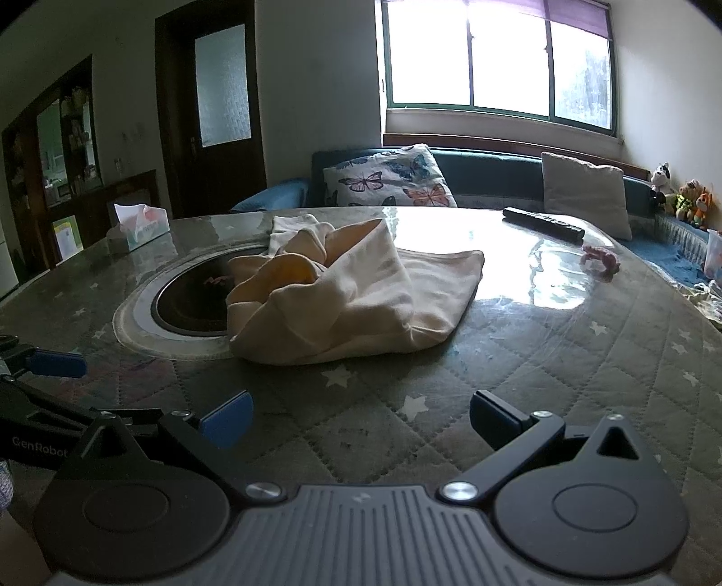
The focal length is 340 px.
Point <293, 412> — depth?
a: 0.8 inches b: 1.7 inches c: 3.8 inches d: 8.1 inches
d
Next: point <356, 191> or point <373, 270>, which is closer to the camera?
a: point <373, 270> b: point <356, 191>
a
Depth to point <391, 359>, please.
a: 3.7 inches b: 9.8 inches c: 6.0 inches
b
